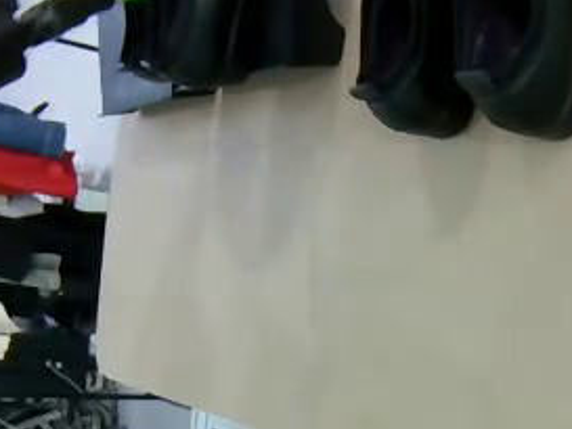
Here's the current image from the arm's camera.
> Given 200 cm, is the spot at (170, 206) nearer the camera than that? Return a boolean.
true
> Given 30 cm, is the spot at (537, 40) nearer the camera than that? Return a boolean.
false
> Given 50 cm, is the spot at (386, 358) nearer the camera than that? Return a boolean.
false
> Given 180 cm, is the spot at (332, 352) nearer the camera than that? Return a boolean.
true
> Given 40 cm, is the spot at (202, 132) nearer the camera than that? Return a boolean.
false
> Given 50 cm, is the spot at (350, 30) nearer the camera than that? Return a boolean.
false
